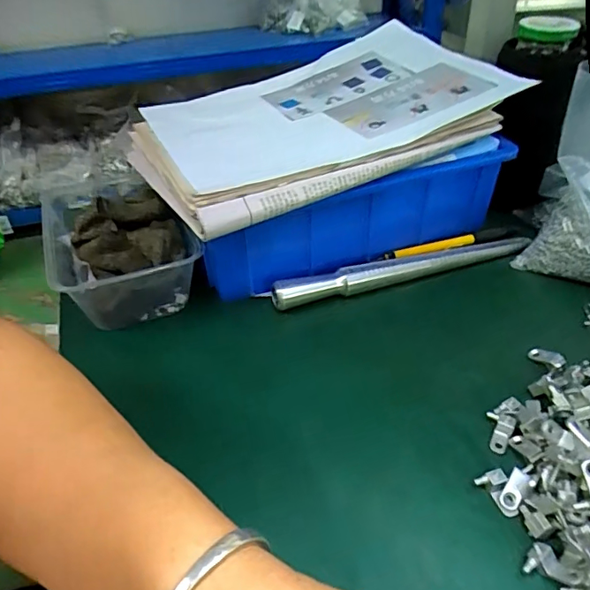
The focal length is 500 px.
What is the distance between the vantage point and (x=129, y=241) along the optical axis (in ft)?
1.317

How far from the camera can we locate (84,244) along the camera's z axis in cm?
40.9

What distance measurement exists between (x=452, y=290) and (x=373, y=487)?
20.2cm

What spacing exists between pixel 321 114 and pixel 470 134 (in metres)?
0.130

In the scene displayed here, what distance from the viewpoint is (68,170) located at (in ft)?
7.587

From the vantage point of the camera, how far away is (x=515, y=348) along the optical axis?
1.209ft

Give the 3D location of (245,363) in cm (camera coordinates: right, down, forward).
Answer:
(-3.7, 5.1, 37.3)

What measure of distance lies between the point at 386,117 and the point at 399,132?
0.031 m

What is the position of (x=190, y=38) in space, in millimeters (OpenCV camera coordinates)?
(-460, -1128, 2184)

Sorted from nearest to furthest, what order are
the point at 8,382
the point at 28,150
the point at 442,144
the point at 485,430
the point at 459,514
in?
the point at 8,382 → the point at 459,514 → the point at 485,430 → the point at 442,144 → the point at 28,150

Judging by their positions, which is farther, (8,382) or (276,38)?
(276,38)

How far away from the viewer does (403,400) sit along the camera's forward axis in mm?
322

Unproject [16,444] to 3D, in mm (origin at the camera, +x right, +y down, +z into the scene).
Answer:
(-112, 60, 200)

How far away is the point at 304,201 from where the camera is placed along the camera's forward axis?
1.163ft

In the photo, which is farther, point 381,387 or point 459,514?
point 381,387

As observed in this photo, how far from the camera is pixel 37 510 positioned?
183mm

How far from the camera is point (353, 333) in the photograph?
1.325 ft

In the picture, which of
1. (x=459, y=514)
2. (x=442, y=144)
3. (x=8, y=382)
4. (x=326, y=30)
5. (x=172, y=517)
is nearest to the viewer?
(x=172, y=517)

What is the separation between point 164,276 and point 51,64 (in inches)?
95.61

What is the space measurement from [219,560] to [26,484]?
0.087m

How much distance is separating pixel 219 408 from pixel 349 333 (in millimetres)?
122

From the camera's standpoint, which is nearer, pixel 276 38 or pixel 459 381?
pixel 459 381

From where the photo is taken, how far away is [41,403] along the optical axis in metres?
0.215
